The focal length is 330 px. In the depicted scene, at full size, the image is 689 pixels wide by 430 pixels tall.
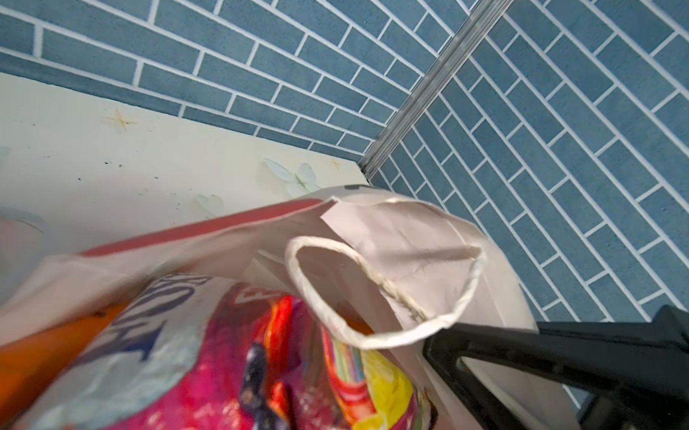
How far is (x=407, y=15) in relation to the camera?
0.595 m

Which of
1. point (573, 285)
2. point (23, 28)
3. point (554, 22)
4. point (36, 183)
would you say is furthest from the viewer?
point (554, 22)

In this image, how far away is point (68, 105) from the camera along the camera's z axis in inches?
15.98

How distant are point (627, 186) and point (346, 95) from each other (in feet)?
1.614

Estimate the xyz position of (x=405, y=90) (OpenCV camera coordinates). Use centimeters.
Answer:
(13.0, -23.2, 72.3)

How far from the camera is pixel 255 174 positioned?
0.523 metres

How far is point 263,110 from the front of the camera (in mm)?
591

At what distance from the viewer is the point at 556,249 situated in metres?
0.553

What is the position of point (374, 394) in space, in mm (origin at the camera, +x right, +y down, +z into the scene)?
(7, 41, 75)

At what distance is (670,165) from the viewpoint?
465mm

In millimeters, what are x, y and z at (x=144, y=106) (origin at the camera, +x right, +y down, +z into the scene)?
(-264, -129, 495)

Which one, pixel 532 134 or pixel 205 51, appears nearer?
pixel 205 51

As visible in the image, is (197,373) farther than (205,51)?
No

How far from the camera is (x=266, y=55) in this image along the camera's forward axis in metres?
0.526

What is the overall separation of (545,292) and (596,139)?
0.251 metres

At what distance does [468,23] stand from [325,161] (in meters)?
0.360

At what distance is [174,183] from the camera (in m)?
0.421

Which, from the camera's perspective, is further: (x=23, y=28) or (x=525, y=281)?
(x=525, y=281)

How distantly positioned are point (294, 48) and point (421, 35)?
0.244 metres

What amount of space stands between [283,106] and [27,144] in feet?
1.106

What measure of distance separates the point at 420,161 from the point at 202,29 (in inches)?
18.20

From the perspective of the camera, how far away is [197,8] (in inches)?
17.62

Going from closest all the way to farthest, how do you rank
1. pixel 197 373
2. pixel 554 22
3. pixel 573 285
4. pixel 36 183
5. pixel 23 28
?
pixel 197 373 → pixel 36 183 → pixel 23 28 → pixel 573 285 → pixel 554 22
